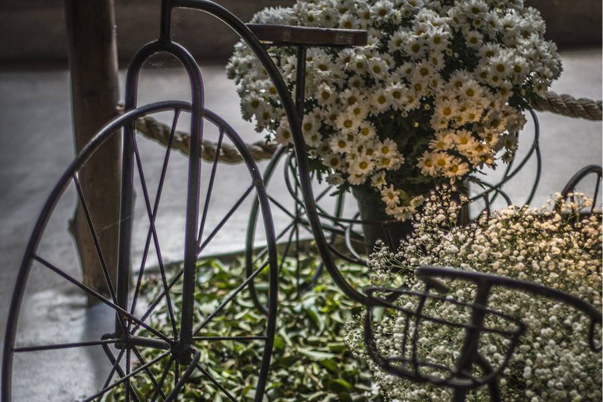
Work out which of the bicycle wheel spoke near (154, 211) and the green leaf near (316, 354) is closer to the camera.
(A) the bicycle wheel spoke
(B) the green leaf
A
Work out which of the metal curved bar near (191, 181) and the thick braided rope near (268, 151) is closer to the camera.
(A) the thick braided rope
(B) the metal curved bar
B
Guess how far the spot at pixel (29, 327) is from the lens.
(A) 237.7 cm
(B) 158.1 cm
B
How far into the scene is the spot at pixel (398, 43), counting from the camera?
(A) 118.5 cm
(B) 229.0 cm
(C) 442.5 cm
A
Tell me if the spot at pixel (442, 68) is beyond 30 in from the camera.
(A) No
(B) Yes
B
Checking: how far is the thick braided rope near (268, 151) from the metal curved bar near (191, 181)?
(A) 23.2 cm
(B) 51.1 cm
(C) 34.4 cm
B
